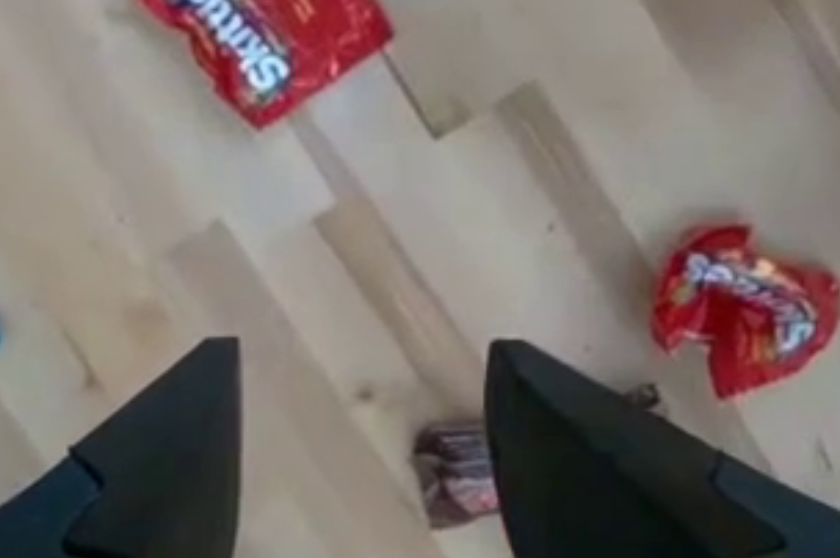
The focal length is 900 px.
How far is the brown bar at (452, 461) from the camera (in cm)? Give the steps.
True span ≈ 4.2 cm
Endpoints: (442, 420), (468, 524)
Span in the image = sqrt((468 - 442)^2 + (524 - 420)^2) = 107 px
Depth = focal length * true span / span in the image = 900 * 4.2 / 107 = 35.3 cm
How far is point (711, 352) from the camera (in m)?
0.329
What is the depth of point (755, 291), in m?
0.307
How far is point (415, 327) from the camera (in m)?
0.358
